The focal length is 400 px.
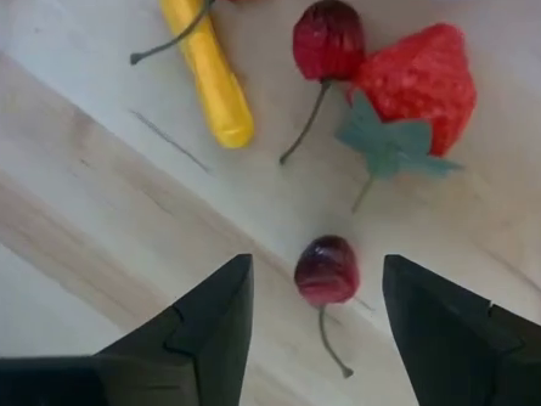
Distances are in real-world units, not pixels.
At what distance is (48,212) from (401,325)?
0.146 metres

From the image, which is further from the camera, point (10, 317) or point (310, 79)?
point (10, 317)

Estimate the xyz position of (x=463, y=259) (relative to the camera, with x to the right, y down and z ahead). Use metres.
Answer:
(0.062, 0.018, 0.124)

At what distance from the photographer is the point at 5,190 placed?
0.171m

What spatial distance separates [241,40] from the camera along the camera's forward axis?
4.97 inches

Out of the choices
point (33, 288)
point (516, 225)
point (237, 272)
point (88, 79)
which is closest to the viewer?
point (237, 272)

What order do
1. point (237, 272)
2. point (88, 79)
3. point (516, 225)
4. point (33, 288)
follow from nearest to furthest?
point (237, 272), point (516, 225), point (88, 79), point (33, 288)

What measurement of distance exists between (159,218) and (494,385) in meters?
0.123

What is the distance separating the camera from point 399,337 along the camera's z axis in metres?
0.094

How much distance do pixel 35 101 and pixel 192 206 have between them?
0.073 meters

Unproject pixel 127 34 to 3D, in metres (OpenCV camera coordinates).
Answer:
(-0.049, -0.057, 0.137)

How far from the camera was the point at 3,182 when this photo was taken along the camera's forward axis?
170 mm

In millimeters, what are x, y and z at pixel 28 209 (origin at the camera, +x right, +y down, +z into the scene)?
(-101, 3, 170)

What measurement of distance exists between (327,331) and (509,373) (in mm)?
93

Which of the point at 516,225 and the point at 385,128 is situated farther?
the point at 516,225

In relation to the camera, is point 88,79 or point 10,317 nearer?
point 88,79

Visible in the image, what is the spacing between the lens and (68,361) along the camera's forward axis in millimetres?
36

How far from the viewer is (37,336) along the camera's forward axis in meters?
0.189

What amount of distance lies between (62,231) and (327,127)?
0.118m

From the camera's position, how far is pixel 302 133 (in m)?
0.128

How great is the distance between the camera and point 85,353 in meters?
0.183

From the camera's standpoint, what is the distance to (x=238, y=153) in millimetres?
137

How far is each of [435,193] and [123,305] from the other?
0.430ft
